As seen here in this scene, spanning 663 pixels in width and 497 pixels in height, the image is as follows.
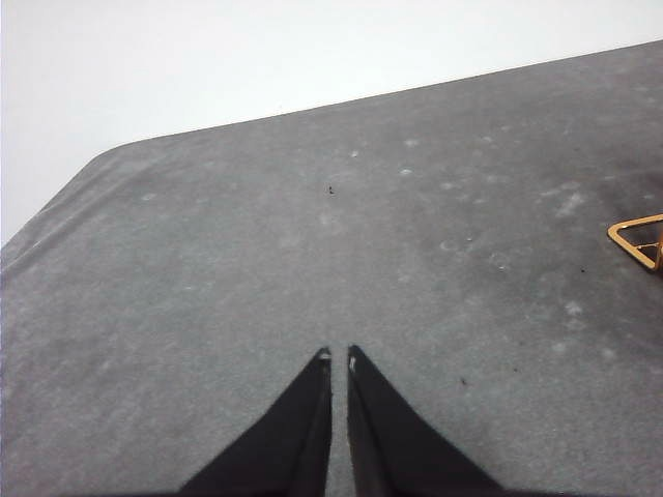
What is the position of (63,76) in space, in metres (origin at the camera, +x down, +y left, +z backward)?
(-0.244, 0.388, -0.666)

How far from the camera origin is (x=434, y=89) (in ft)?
2.210

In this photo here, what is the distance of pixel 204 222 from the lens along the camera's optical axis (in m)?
0.464

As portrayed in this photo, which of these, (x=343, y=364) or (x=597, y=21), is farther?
(x=597, y=21)

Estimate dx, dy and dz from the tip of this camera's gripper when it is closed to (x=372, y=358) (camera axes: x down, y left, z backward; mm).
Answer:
(36, -19, -156)

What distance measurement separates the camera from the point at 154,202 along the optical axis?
0.525 m

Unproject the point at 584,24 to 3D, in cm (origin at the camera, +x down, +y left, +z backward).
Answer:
(-31.0, -33.8, -65.0)

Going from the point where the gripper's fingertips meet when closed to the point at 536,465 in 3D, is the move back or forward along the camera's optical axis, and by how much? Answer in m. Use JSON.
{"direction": "forward", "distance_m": 0.088}

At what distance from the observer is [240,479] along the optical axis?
0.231ft

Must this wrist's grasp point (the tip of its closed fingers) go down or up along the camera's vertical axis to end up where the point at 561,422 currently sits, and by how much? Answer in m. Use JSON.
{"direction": "down", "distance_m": 0.053}

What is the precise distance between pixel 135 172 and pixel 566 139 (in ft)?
1.695

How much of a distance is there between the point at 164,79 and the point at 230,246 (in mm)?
383

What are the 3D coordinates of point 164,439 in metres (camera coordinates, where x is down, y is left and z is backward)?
(0.105, 0.096, -0.260)

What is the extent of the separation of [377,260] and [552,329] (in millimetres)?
133

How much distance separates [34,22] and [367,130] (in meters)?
0.469

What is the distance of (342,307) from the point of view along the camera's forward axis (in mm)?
323

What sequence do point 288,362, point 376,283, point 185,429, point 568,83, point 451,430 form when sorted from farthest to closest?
point 568,83, point 376,283, point 288,362, point 185,429, point 451,430

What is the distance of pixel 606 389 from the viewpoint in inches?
9.28

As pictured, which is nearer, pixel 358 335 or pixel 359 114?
pixel 358 335

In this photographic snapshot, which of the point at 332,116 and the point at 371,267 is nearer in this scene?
the point at 371,267

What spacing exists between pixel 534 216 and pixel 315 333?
196 mm

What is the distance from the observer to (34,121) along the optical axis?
700 millimetres

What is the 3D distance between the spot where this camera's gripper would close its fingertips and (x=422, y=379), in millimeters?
151

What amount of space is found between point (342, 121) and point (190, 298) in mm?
362

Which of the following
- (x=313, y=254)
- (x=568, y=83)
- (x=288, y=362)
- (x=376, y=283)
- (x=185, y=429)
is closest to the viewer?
(x=185, y=429)

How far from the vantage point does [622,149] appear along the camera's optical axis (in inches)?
17.00

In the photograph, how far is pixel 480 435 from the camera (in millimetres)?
228
